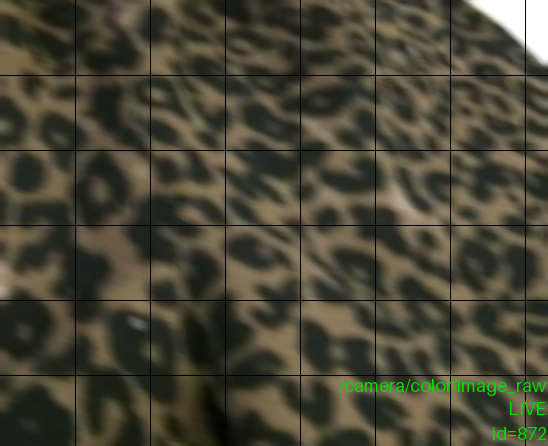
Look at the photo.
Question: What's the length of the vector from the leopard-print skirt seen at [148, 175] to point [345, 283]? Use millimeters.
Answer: 77

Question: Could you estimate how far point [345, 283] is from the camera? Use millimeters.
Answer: 207

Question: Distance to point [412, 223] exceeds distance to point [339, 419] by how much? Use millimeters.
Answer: 79

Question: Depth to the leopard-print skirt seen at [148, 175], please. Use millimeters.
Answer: 197

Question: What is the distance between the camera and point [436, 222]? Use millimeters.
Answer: 251

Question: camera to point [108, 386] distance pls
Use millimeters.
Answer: 157

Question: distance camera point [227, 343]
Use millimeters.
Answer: 169

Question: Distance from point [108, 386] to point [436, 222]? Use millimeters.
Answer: 155

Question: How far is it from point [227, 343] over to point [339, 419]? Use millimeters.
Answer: 39

